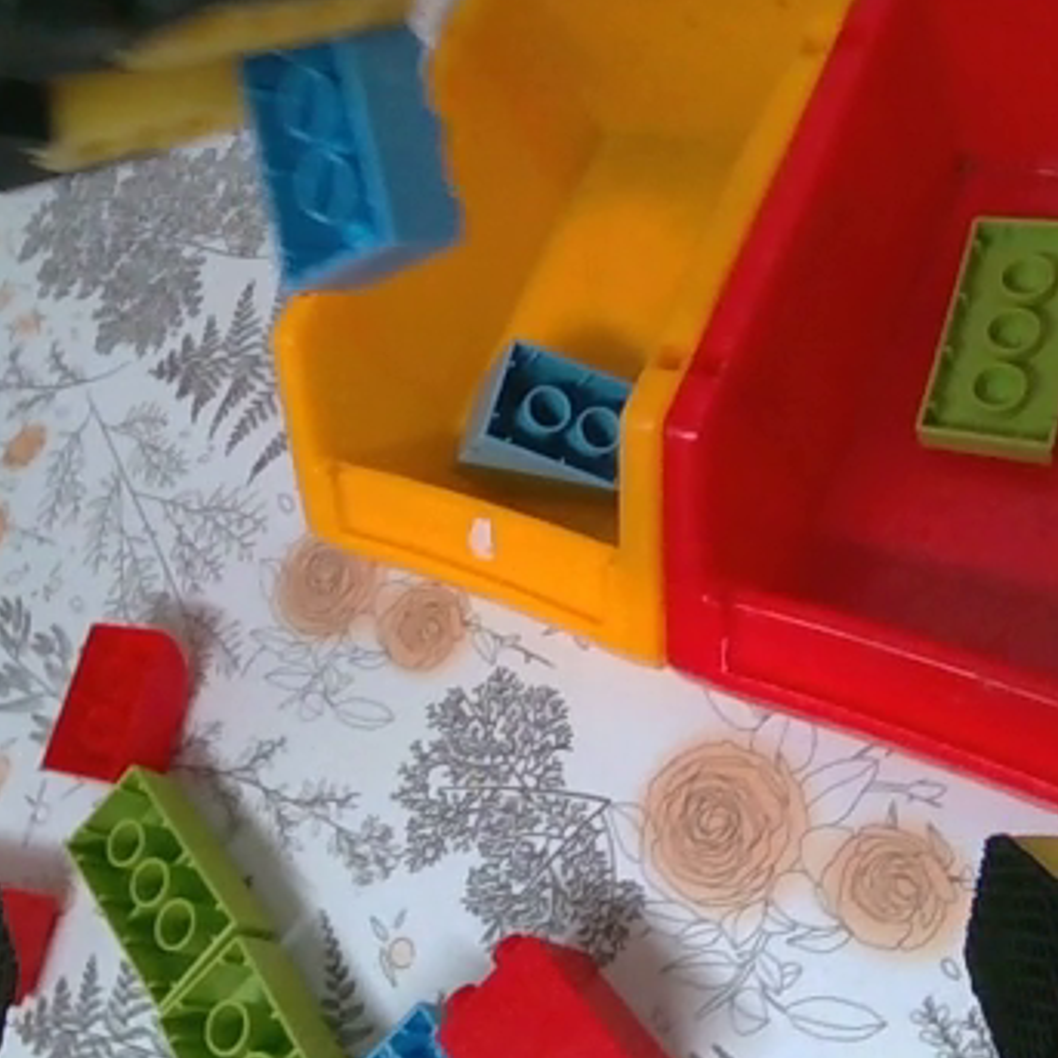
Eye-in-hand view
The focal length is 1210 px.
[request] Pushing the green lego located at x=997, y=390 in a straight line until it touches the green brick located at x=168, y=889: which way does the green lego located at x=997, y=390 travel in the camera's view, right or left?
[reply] left
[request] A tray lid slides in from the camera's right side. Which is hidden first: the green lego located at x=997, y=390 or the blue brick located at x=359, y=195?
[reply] the green lego
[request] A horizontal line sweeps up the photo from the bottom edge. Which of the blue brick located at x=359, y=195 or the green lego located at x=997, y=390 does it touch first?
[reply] the green lego
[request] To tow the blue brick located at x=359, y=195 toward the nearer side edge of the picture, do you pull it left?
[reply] yes
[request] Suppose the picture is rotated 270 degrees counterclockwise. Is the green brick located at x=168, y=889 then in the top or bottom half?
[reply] top
